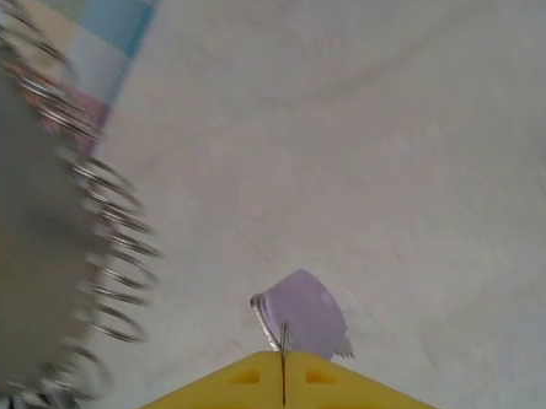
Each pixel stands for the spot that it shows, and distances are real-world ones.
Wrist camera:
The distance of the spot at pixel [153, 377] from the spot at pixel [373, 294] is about 23.4 centimeters.
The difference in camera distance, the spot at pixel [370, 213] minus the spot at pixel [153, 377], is -10.5 centimeters.
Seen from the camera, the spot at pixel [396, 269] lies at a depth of 30.1 centimeters.
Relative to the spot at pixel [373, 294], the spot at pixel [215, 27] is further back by 25.9 centimeters.
